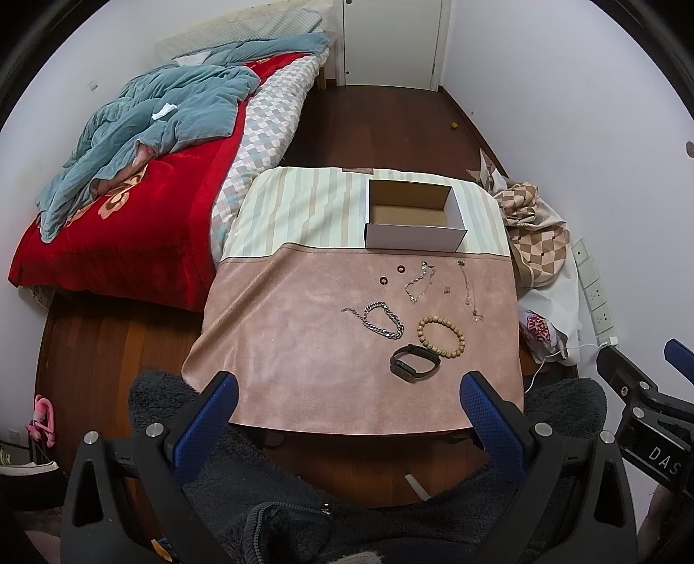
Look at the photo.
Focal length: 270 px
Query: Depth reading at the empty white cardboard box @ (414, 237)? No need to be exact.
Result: Estimated at 46 centimetres.
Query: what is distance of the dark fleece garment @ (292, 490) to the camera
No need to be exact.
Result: It's roughly 28 centimetres from the lens.
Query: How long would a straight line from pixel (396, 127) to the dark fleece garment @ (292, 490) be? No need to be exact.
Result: They're about 185 centimetres apart.
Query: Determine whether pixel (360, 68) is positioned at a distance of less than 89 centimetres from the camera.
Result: No
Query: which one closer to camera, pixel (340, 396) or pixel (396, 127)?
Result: Pixel (340, 396), it seems.
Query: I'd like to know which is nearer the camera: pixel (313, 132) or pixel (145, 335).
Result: Pixel (145, 335) is in front.
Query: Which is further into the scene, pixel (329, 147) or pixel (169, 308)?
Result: Pixel (329, 147) is further away.
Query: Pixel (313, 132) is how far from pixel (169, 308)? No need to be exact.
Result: Around 131 centimetres.
